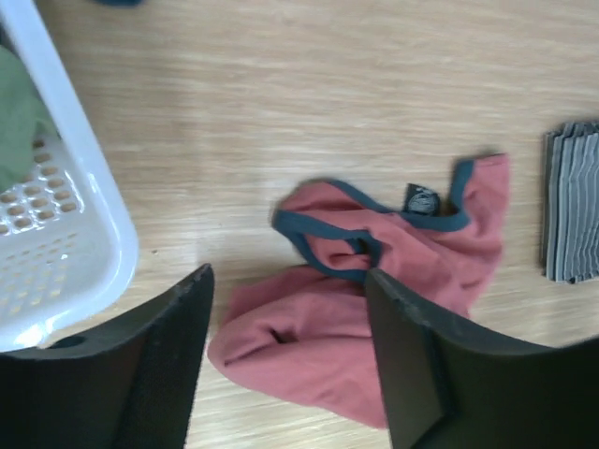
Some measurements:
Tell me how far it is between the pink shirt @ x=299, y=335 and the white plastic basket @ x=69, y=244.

18.9 centimeters

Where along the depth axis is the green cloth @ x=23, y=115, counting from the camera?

24.1 centimeters

